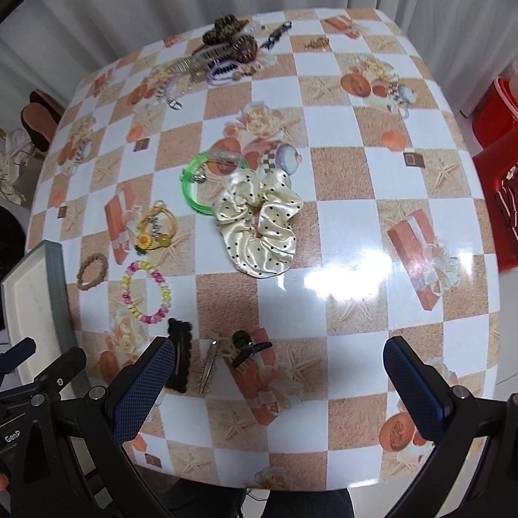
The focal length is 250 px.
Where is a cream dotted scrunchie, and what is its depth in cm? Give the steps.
Position in the image: (263, 250)
Edge pixels: (247, 273), (261, 178)
Size in pixels = sqrt((261 - 247)^2 + (273 - 178)^2) = 96 px
True size: about 8.9 cm
Depth = focal length * true size / size in pixels = 250 * 8.9 / 96 = 23.2 cm
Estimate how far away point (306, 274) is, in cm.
23.7
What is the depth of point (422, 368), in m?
0.077
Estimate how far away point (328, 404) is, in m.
0.219
